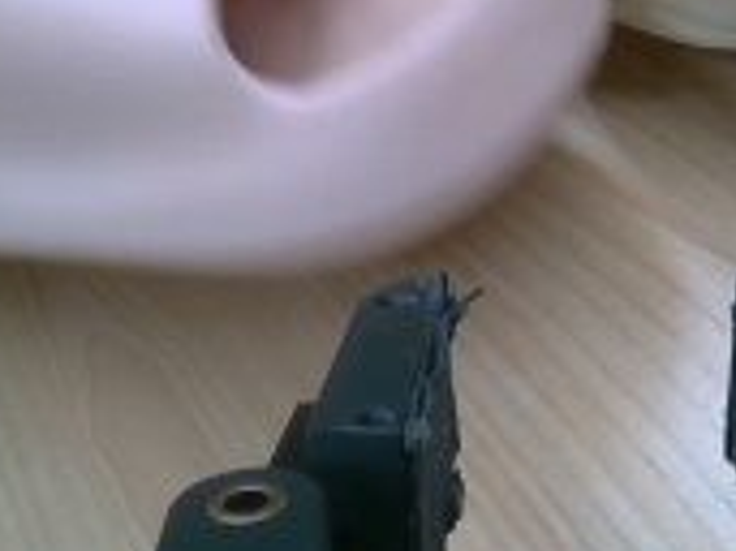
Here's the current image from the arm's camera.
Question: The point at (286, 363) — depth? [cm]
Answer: Depth: 23.1 cm.

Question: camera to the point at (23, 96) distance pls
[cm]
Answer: It's about 17.8 cm away.

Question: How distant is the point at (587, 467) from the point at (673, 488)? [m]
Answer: Around 0.018 m.

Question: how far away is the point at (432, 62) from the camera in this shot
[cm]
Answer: Looks like 16.7 cm.

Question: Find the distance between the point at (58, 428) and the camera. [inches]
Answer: That's 9.8 in.

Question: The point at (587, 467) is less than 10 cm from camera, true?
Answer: nope

